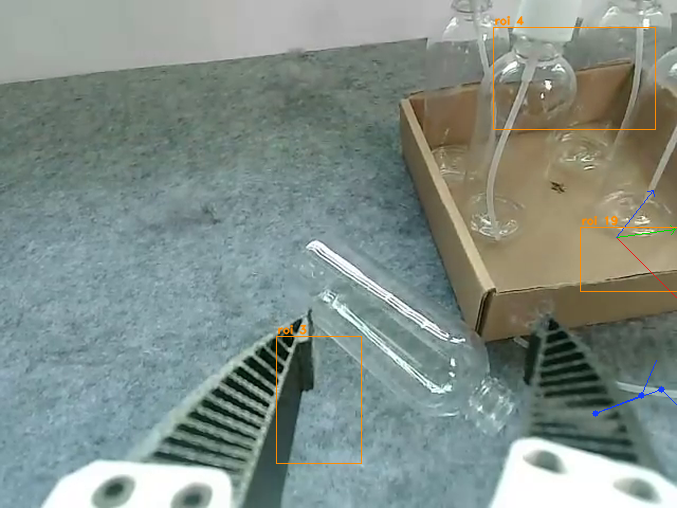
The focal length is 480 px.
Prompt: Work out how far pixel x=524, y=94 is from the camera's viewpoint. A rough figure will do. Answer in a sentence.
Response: The distance from the camera to pixel x=524, y=94 is 21 centimeters.

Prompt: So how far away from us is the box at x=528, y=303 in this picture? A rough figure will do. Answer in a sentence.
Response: The box at x=528, y=303 is at a depth of 20 centimeters.

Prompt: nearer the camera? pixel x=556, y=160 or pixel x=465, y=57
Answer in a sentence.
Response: Between pixel x=465, y=57 and pixel x=556, y=160, the nearer to the camera turns out to be pixel x=465, y=57.

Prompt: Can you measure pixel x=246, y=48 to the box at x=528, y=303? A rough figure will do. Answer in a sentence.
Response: The real-world distance between pixel x=246, y=48 and the box at x=528, y=303 is approximately 34 centimeters.

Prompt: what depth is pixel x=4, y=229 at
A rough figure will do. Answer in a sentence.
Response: Along the camera's viewing axis, pixel x=4, y=229 is 31 centimeters out.

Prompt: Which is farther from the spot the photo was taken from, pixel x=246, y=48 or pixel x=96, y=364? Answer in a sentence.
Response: Given pixel x=246, y=48 and pixel x=96, y=364, the farther one from the lens is pixel x=246, y=48.

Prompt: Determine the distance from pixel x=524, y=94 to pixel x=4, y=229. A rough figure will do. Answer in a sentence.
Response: Measured point to point, pixel x=524, y=94 and pixel x=4, y=229 are 31 centimeters apart.

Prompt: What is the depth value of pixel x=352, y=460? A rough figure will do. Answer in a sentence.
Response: The range from the camera to pixel x=352, y=460 is 20 centimeters.

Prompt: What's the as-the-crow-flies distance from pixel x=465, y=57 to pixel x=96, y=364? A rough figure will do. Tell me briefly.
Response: Straight-line distance, pixel x=465, y=57 to pixel x=96, y=364: 24 centimeters.

